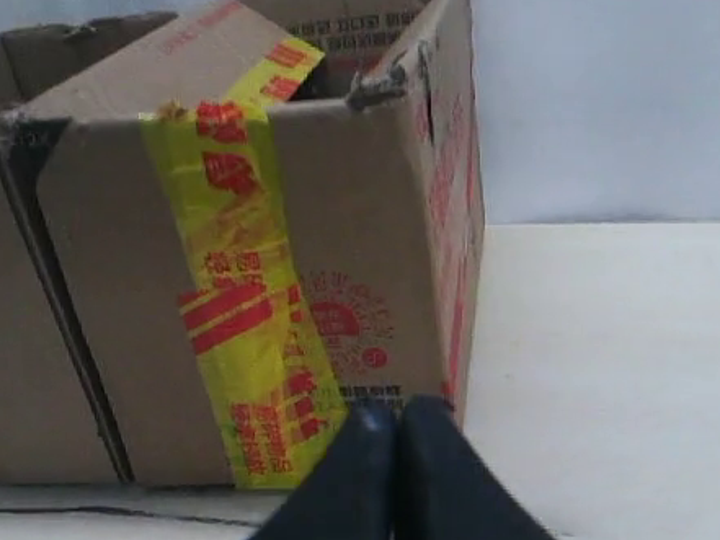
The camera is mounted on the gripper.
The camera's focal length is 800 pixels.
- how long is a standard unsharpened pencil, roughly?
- about 19 cm
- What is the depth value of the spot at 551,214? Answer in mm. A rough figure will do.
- Around 708 mm
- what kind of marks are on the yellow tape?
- red stripes and Chinese characters
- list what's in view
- Cardboard boxes with printed tape, a pale flat surface, a thin dark cord and dark gripper tips at the bottom edge.
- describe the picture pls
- A close-up from a gripper camera of a worn, open cardboard box with yellow and red tape down its side, on a pale surface against a whitish wall.
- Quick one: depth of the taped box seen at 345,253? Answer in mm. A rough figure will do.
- Around 354 mm
